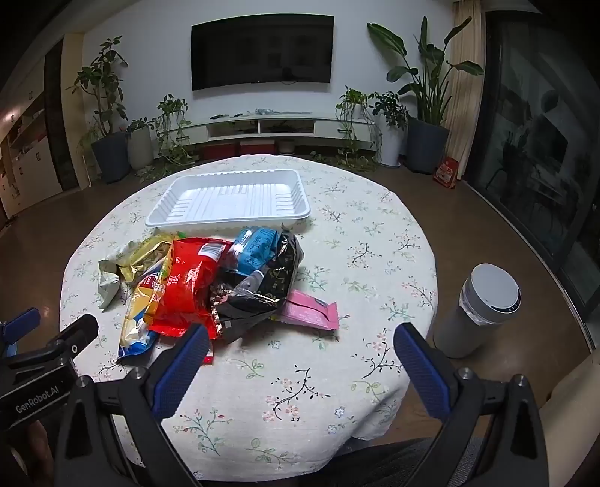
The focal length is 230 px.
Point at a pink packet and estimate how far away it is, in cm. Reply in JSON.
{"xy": [309, 310], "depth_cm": 20.8}
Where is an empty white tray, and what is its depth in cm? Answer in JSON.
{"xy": [228, 202], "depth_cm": 40.0}
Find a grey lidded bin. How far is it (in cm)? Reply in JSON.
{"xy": [476, 310], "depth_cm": 46.4}
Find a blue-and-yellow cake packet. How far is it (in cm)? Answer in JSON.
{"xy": [136, 322], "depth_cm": 17.7}
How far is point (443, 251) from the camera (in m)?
1.119
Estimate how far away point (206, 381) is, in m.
0.167
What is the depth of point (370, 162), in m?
1.907
